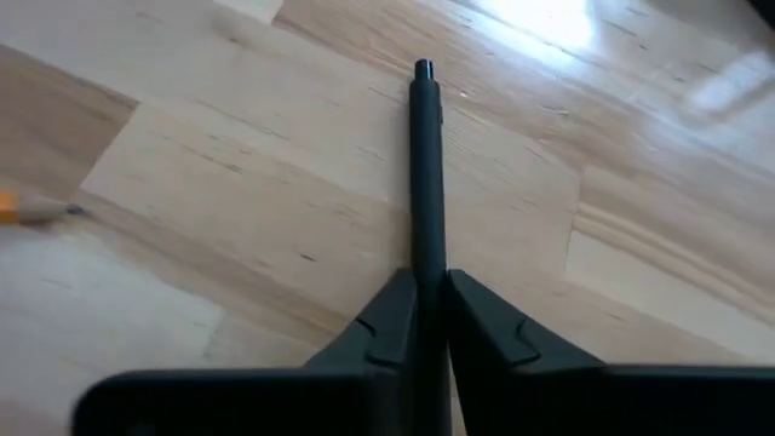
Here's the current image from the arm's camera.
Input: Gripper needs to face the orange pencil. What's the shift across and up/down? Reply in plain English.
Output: Lining up the fingers on the orange pencil means moving them 106 mm to the left and 24 mm up.
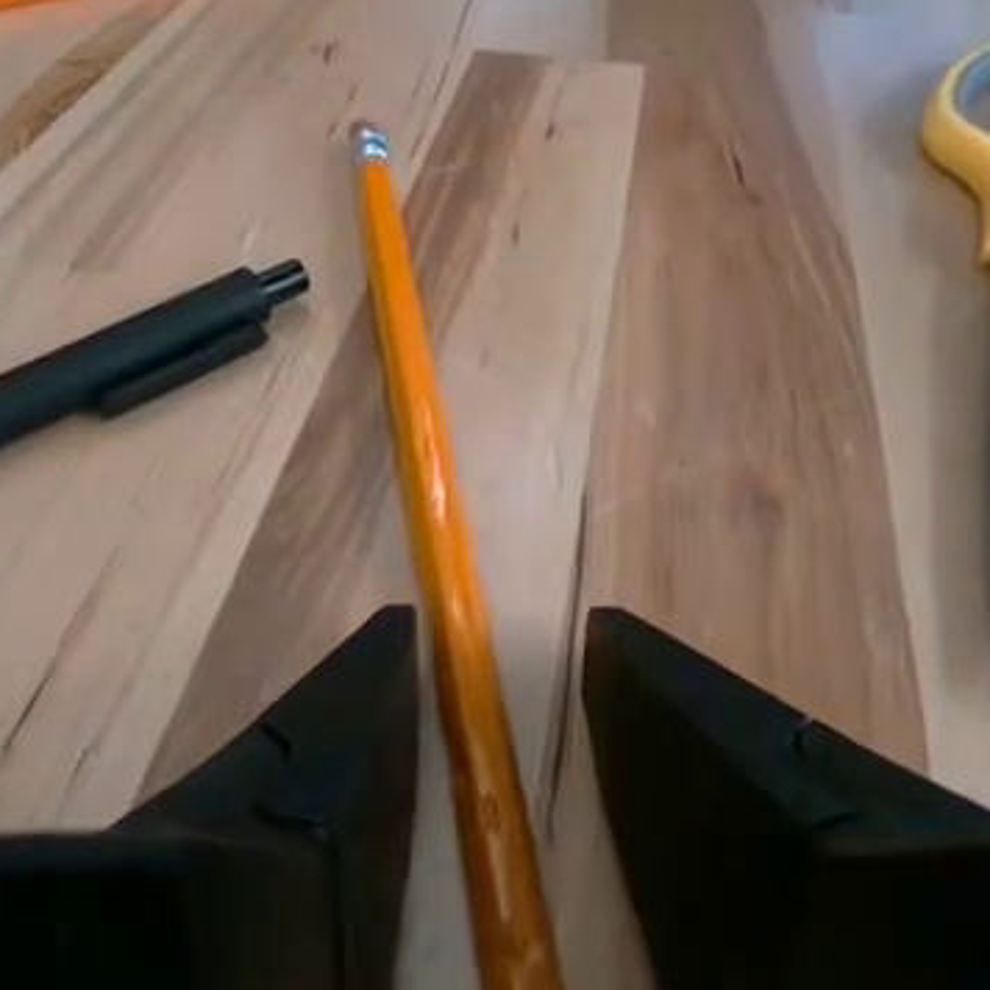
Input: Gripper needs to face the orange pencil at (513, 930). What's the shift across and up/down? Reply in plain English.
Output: Lining up the fingers on the orange pencil at (513, 930) means moving them 3 mm to the left and 12 mm down.
